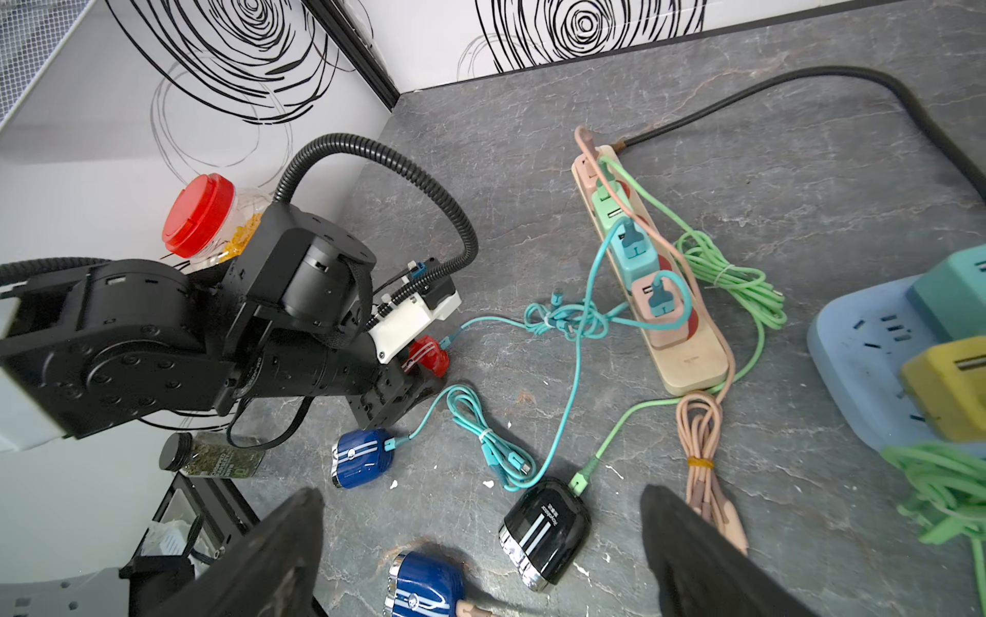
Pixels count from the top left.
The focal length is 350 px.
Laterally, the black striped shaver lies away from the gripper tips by 0.047 m to the right.
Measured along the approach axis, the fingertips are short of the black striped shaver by 0.101 m.
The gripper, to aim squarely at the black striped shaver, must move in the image down.
